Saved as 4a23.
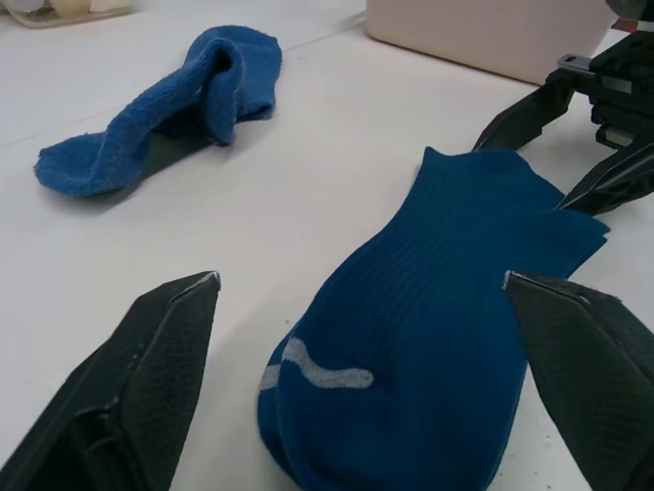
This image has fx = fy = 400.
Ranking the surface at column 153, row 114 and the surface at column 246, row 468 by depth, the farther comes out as the surface at column 153, row 114.
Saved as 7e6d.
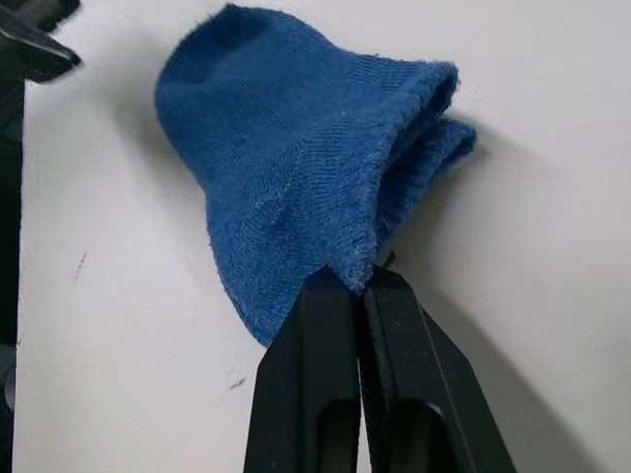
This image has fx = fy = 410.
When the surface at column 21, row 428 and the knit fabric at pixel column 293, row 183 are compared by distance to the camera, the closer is the knit fabric at pixel column 293, row 183.
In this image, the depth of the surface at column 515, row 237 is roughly 108 mm.
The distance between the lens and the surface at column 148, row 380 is 142 mm.
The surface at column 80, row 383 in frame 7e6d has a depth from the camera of 157 mm.
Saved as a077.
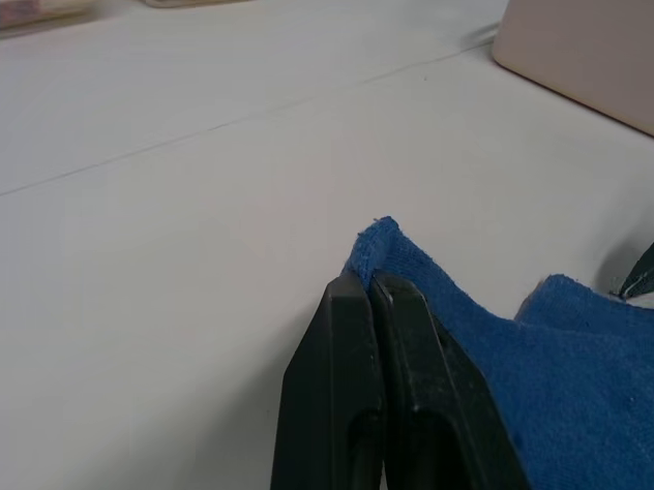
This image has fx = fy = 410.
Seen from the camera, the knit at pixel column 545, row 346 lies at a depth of 138 mm.
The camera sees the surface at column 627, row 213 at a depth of 259 mm.
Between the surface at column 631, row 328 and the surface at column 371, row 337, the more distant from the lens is the surface at column 631, row 328.
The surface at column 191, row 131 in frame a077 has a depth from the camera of 247 mm.
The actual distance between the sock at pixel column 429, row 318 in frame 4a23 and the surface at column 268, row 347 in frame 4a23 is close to 59 mm.
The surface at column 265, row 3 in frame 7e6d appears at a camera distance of 222 mm.
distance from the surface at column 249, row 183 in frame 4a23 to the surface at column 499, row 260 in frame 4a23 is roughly 135 mm
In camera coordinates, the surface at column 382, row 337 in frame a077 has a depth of 69 mm.
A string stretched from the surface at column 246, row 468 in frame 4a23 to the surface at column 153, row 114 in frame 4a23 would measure 164 mm.
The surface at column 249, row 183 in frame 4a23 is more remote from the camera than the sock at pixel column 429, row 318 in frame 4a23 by 83 mm.
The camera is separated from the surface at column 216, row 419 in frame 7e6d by 123 mm.
